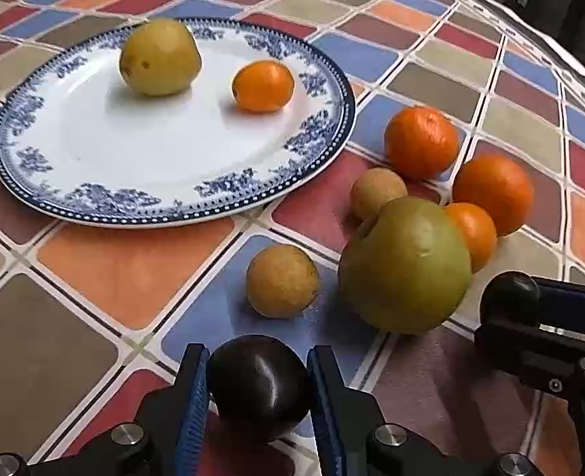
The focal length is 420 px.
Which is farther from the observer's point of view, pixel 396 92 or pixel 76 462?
pixel 396 92

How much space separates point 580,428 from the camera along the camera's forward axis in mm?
80

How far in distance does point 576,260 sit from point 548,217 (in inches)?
1.25

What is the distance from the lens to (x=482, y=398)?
145mm

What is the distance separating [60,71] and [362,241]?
244 mm

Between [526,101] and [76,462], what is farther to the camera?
[526,101]

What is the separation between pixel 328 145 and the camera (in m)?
0.21

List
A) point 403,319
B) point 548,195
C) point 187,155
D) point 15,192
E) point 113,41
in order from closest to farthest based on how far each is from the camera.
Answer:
point 403,319 < point 15,192 < point 187,155 < point 548,195 < point 113,41

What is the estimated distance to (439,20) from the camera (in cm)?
41.1

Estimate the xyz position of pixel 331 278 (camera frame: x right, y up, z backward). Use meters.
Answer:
(0.016, -0.017, -0.174)

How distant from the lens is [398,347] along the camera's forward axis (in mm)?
157

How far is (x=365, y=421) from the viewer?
8.5 cm

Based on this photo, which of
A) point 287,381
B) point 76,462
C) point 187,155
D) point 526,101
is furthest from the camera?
point 526,101

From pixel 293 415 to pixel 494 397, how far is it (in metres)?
0.09

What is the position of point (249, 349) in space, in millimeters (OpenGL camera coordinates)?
(-11, -30, -110)

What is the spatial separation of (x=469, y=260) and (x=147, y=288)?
124 millimetres

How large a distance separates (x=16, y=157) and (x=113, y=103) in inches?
2.87

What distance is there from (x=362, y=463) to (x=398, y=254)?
72mm

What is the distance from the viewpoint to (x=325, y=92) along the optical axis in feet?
0.80

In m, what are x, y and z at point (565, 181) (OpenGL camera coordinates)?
(0.193, 0.041, -0.247)

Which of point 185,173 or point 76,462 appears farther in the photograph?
point 185,173

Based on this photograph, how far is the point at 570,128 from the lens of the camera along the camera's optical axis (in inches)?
11.90

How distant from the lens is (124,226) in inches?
6.38
